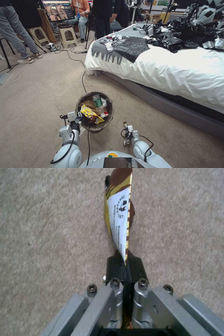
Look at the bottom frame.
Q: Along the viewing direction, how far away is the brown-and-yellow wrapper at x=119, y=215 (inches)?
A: 4.5
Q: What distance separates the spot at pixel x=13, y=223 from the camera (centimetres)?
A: 16.9
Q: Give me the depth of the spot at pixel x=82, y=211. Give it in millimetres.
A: 172
